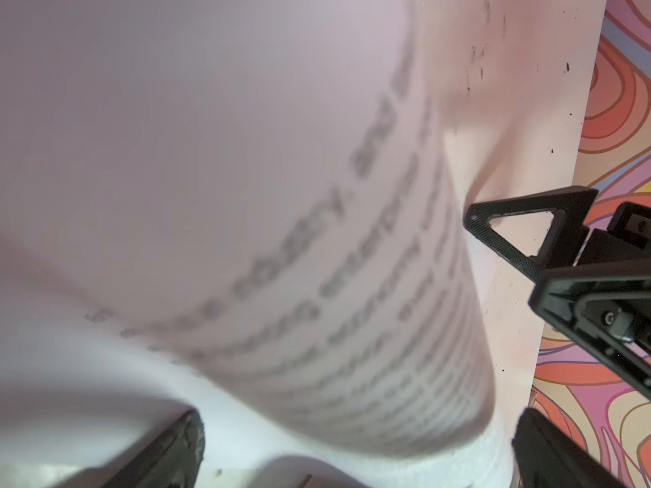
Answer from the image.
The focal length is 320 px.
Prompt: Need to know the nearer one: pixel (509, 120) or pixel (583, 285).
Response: Pixel (583, 285)

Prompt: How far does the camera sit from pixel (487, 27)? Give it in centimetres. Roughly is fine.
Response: 17 cm

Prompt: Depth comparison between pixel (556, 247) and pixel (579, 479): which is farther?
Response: Pixel (556, 247)

